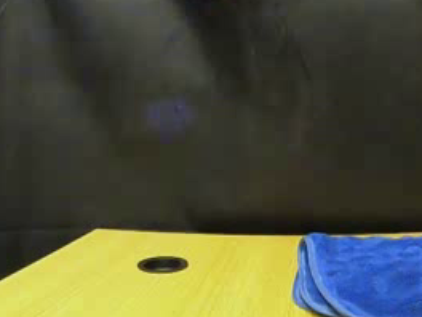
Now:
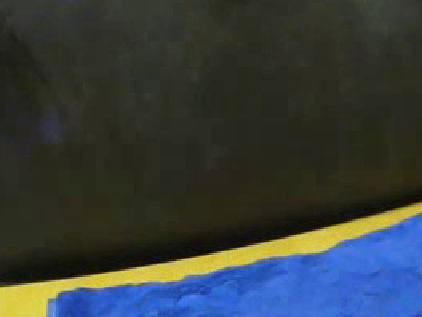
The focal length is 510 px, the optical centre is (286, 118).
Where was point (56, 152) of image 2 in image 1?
[300, 134]
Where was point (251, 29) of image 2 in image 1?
out of view
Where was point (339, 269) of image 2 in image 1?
out of view
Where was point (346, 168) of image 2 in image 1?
out of view
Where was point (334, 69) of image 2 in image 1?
out of view
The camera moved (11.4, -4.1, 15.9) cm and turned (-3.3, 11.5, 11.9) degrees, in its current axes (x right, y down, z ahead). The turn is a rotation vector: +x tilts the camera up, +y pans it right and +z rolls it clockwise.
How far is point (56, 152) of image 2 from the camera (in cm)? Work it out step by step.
Match in image 1: (300, 134)
Lens distortion: too large to triangulate
Depth by eye ≈ 45.0 cm
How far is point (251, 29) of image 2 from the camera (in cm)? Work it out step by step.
Match in image 1: out of view, so can't triangulate
Depth by eye ≈ 45.9 cm
